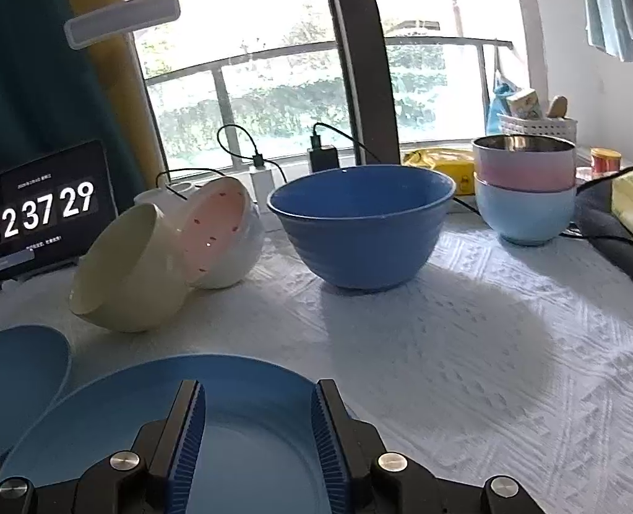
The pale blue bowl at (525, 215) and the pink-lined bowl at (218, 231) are 0.320 m apart.
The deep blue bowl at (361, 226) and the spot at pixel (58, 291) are 0.385 m apart.
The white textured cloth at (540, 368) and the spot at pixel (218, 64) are 2.044 m apart.
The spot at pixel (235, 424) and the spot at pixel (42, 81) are 0.564 m apart.
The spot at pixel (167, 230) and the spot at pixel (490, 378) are 0.260 m apart.
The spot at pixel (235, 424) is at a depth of 0.201 m.
